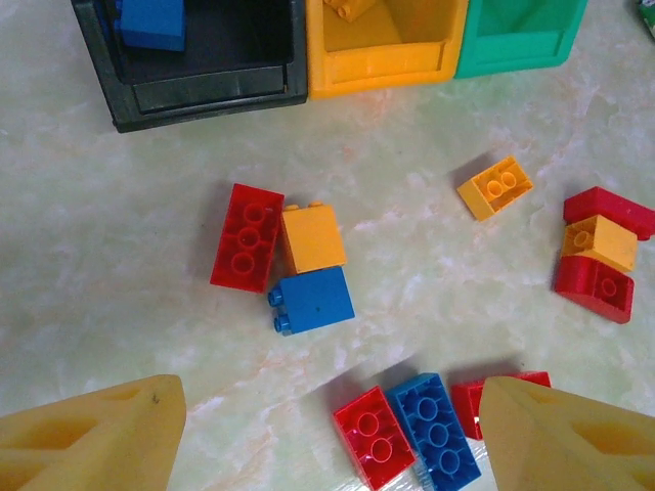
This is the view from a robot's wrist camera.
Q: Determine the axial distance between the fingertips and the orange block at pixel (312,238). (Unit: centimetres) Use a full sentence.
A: Along the gripper's pointing direction, the orange block at pixel (312,238) lies ahead of the fingertips by 14.4 cm.
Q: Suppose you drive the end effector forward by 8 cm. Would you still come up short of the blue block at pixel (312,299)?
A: yes
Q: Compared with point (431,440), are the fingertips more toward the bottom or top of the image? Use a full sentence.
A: The fingertips are closer to the top edge than point (431,440).
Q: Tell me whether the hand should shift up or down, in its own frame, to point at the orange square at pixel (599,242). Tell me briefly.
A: Go down.
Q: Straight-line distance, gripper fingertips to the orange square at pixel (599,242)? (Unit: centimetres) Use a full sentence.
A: The straight-line distance between the gripper tips and the orange square at pixel (599,242) is 29.1 cm.
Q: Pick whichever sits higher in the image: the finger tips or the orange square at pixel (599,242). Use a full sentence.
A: The orange square at pixel (599,242) is higher in the image.
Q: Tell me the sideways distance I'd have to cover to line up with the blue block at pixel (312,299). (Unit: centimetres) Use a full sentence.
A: To line the gripper up with the blue block at pixel (312,299), it needs to move 1.2 cm left.
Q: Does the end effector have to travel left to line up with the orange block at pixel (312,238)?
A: yes
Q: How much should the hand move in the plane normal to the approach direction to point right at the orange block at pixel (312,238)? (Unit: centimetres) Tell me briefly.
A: Move 1.3 cm left and 4.2 cm down.
